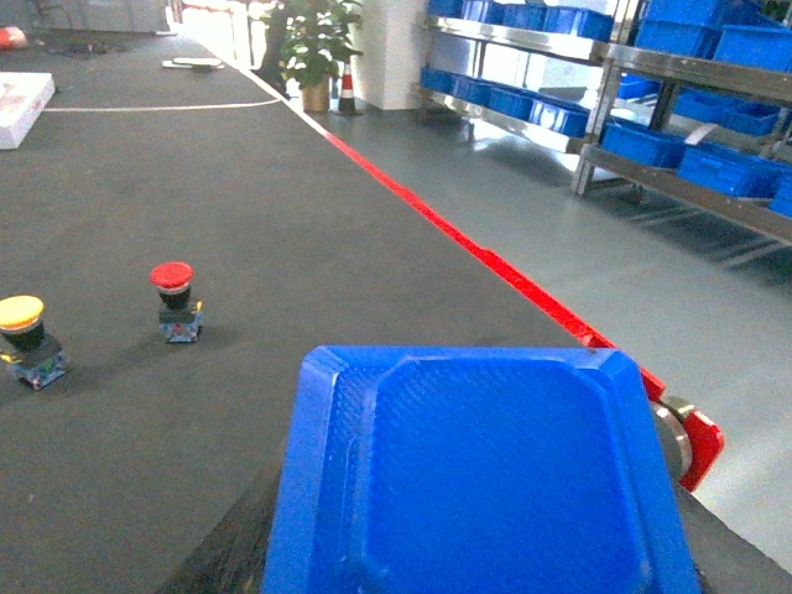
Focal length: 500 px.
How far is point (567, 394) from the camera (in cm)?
6.8
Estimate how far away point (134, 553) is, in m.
0.33
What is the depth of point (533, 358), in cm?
7.0
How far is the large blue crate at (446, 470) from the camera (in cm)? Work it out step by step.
Real span ≈ 4.9 cm
Edge pixels: (284, 470), (665, 470)
Span in the image = 665 - 284 = 381 px
Depth = focal length * real span / span in the image = 500 * 4.9 / 381 = 6.4 cm
